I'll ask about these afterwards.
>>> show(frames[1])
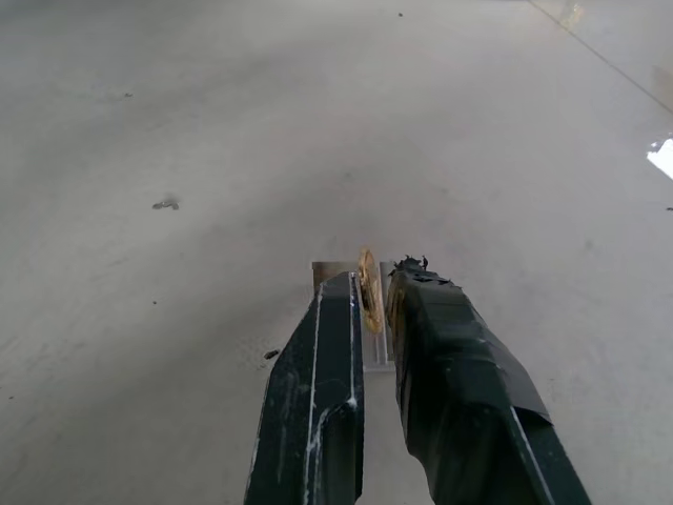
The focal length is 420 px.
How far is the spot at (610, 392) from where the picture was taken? Its depth is about 12.6 centimeters.
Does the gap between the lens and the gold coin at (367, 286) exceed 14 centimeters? No.
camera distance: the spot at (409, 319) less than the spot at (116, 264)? Yes.
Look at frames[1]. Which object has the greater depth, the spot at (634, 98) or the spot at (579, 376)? It's the spot at (634, 98).
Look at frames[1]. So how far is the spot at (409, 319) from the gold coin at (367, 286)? My estimate is 3.0 centimeters.
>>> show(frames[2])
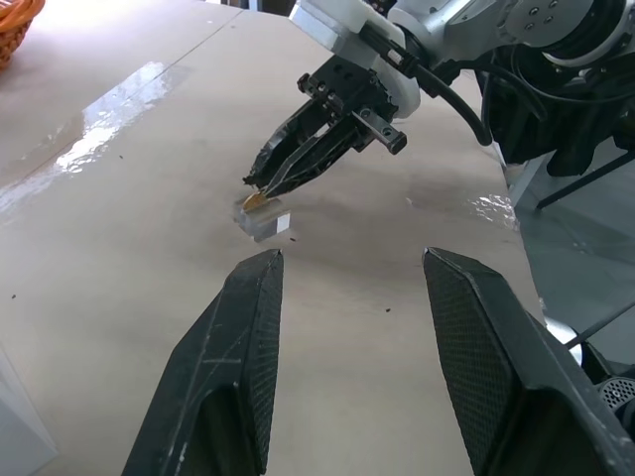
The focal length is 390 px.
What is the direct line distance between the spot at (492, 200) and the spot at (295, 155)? Roughly 18.5 centimeters.
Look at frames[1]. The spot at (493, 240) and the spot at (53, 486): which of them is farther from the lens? The spot at (493, 240) lies farther out.
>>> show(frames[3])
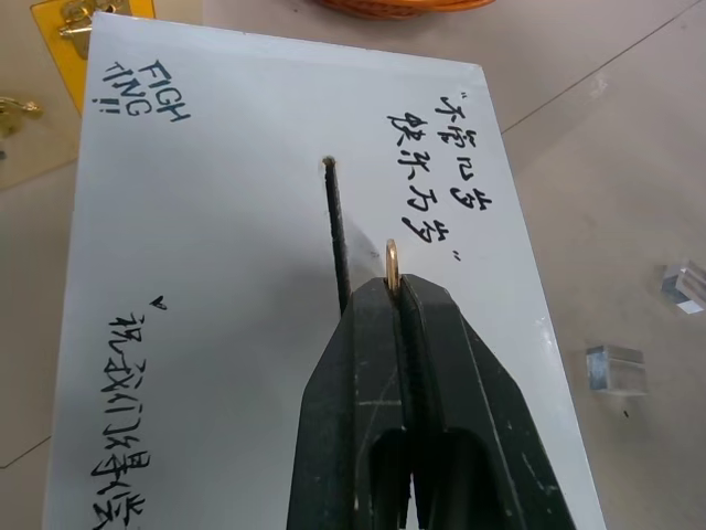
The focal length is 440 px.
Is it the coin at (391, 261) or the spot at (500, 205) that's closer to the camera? The coin at (391, 261) is nearer the lens.
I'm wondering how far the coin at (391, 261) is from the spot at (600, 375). ~25.3 centimeters
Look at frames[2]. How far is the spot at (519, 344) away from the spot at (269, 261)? Estimated: 5.1 centimeters.
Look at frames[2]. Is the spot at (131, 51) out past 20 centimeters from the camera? Yes.
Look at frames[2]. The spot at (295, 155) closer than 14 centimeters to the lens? No.
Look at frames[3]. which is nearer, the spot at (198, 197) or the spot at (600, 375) the spot at (198, 197)
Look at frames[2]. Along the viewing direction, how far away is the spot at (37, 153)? 30.1 centimeters.
